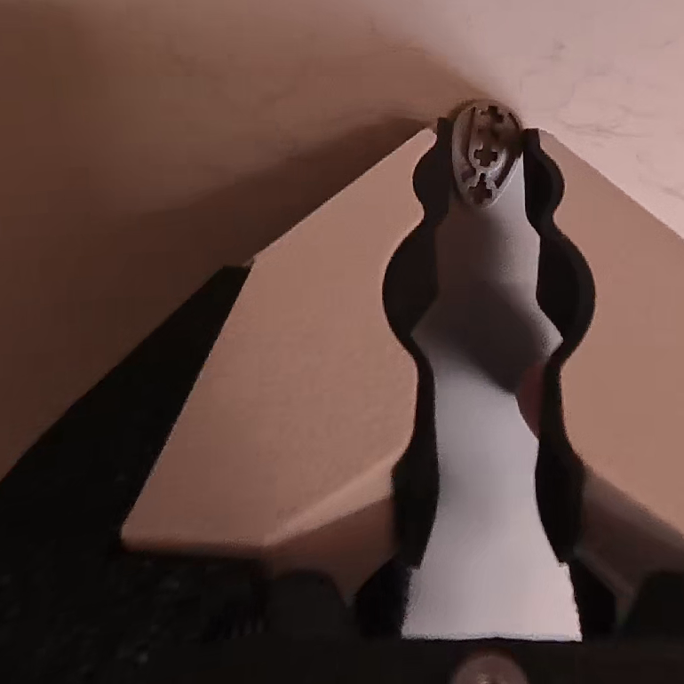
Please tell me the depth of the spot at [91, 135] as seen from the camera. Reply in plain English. It's about 15.9 centimetres away.
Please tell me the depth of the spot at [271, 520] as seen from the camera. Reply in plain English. It's about 7.2 centimetres away.
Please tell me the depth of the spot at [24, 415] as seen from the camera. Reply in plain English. It's about 16.8 centimetres away.
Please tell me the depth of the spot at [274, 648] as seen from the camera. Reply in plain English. It's about 6.0 centimetres away.
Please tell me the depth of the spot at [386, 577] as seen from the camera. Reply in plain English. It's about 16.2 centimetres away.
